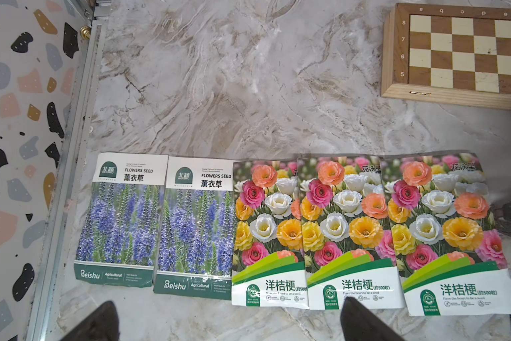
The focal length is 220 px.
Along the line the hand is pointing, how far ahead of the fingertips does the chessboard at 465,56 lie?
265 mm

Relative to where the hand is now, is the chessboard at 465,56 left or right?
right

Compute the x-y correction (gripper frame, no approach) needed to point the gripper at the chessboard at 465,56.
right by 303 mm, up by 96 mm

